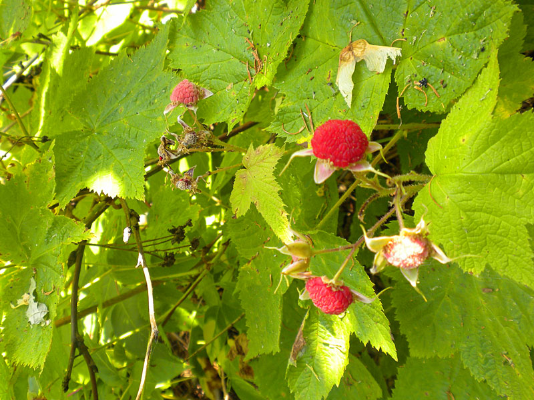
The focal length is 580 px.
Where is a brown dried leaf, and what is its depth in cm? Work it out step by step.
Position in the image: (357, 56)
Endpoints: (336, 83), (387, 46)
Apparent size = sqrt((387 - 336)^2 + (83 - 46)^2) = 63 px
True size: about 2.0 cm
Distance = focal length * true size / apparent size = 580 * 2.0 / 63 = 18.4 cm
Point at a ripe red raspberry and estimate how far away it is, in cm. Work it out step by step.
Position in the image: (340, 143)
Endpoints: (312, 139), (367, 146)
Apparent size = sqrt((367 - 312)^2 + (146 - 139)^2) = 55 px
True size: about 1.4 cm
Distance = focal length * true size / apparent size = 580 * 1.4 / 55 = 14.8 cm
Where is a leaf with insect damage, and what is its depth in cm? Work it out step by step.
Position in the image: (261, 189)
Endpoints: (250, 145), (284, 242)
Apparent size = sqrt((284 - 250)^2 + (242 - 145)^2) = 103 px
True size: about 3.3 cm
Distance = focal length * true size / apparent size = 580 * 3.3 / 103 = 18.6 cm
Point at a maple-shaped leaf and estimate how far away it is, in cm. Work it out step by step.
Position in the image: (114, 125)
Endpoints: (63, 204), (166, 25)
Apparent size = sqrt((166 - 63)^2 + (204 - 25)^2) = 207 px
True size: about 7.4 cm
Distance = focal length * true size / apparent size = 580 * 7.4 / 207 = 20.7 cm
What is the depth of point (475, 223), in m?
0.159
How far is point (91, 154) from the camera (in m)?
0.208
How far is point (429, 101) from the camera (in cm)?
18.1
